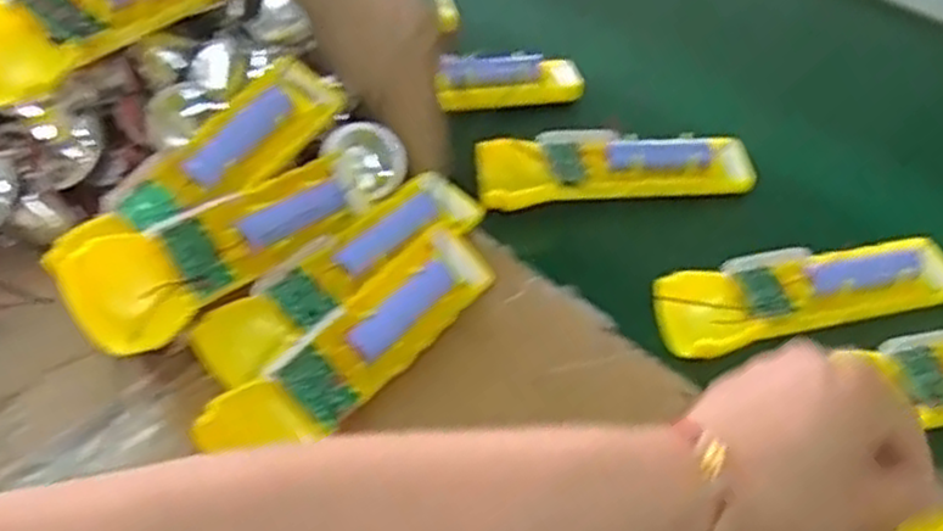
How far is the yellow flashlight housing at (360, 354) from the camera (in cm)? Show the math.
Edges: (205, 451), (469, 244)
True span ≈ 16.6 cm
Apparent span = √((469 - 205)² + (451 - 244)²) = 335 px
Focal length ≈ 860 px
Depth = focal length × true span / apparent span = 860 × 16.6 / 335 = 42.6 cm
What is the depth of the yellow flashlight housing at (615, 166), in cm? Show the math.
Edges: (476, 175), (748, 153)
True span ≈ 17.0 cm
Apparent span = √((748 - 476)² + (175 - 153)²) = 273 px
Depth = focal length × true span / apparent span = 860 × 17.0 / 273 = 53.6 cm
